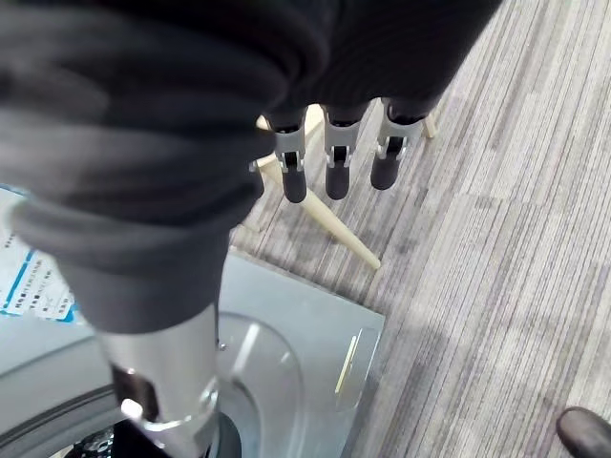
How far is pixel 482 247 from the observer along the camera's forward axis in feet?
1.938

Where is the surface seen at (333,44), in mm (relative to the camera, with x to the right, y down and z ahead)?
(9, -41, 63)

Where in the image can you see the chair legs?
[335,226]

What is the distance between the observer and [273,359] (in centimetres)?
33.3

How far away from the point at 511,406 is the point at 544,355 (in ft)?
0.330

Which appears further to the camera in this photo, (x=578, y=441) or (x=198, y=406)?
(x=578, y=441)

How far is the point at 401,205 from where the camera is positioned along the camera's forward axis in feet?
2.297

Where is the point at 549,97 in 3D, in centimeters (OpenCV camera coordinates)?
(54.1, -30.6, 62.8)

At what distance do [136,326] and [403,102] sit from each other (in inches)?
4.06

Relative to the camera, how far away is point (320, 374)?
431 mm

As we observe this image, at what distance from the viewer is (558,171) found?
0.574 metres

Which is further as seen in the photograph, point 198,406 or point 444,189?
point 444,189

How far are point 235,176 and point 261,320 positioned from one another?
26.5cm

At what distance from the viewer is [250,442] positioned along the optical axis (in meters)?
0.320

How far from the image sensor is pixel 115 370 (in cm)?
8.0

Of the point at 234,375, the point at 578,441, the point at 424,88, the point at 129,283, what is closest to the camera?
the point at 129,283

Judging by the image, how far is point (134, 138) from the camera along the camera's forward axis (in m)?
0.046

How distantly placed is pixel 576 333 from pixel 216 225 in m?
0.651
